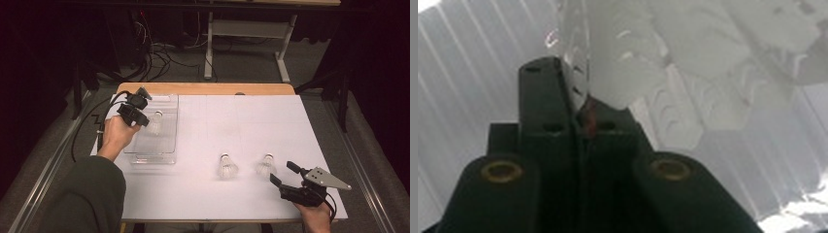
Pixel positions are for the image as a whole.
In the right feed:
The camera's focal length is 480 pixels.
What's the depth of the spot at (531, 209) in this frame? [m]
About 0.069 m from the camera.
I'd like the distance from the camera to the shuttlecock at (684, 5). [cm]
It's about 9.6 cm away.
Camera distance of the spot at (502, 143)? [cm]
9.3 cm, roughly.
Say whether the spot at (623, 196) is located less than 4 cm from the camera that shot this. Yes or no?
No
